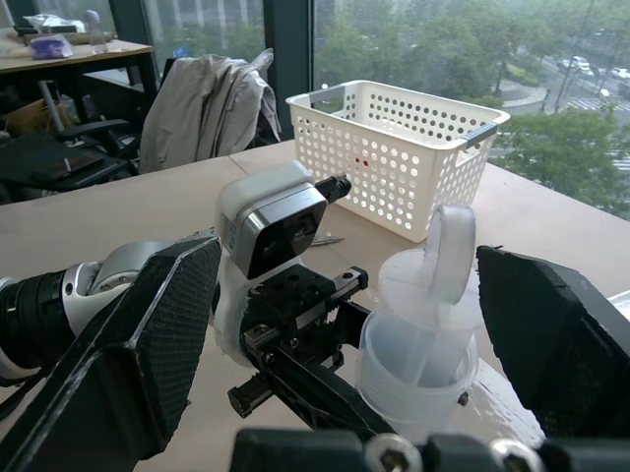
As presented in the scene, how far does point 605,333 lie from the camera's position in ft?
0.20

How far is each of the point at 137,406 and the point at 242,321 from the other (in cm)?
13.3

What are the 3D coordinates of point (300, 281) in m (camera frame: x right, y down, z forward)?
(-0.005, 0.024, 0.203)

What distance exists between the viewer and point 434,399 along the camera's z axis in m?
0.14

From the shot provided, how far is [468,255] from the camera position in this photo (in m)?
0.11

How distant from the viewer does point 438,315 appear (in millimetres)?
125

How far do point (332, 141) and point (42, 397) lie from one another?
1.555 ft

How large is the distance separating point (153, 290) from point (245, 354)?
133 mm

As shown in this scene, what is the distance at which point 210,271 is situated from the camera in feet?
0.31

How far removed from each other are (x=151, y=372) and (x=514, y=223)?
50.4cm

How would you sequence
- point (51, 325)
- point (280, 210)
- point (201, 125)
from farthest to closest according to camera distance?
point (201, 125) → point (51, 325) → point (280, 210)

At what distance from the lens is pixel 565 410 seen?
68mm

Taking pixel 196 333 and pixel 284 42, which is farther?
pixel 284 42

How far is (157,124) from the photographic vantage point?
3.297ft

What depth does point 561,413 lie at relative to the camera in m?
0.07

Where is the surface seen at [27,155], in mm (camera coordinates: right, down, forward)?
(-663, -186, 892)

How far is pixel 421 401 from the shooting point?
5.55 inches

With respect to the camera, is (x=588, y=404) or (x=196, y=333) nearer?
(x=588, y=404)

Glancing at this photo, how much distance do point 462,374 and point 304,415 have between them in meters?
0.06

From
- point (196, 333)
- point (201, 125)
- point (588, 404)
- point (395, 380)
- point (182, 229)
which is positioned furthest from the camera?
point (201, 125)

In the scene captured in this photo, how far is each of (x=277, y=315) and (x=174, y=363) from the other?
0.11m

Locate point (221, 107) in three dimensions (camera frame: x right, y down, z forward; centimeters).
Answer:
(-20.8, -29.8, 90.0)

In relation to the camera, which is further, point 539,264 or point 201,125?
point 201,125
